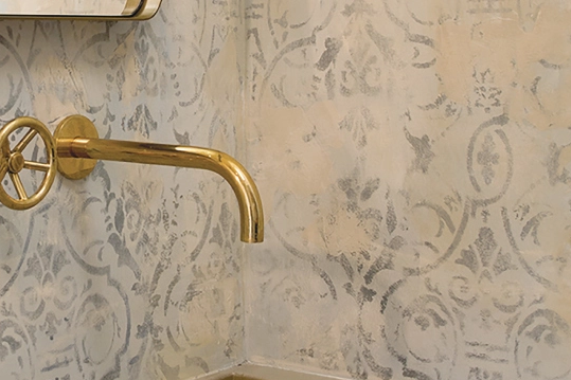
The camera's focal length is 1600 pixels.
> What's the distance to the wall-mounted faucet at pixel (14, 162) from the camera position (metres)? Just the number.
1.2
